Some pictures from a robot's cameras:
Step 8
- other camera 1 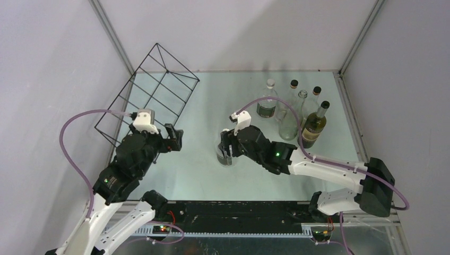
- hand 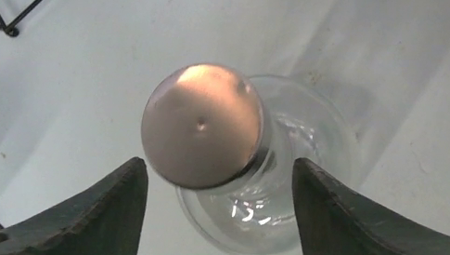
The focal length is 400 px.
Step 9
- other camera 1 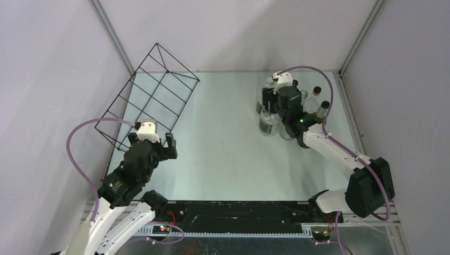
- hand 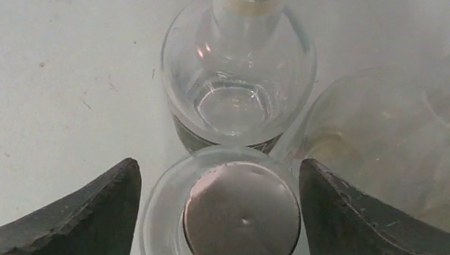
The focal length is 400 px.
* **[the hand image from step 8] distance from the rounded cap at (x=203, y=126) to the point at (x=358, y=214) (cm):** 4.2
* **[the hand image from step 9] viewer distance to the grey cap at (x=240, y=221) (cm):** 10.7
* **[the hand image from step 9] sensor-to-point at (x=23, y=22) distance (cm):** 37.9
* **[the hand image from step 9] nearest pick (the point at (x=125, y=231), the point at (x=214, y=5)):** point at (x=125, y=231)
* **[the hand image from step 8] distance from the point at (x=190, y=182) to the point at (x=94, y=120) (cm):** 29.8
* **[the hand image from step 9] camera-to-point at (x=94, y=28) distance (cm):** 38.0
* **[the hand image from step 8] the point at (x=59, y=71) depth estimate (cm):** 39.4
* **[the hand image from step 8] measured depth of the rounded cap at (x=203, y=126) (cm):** 9.9
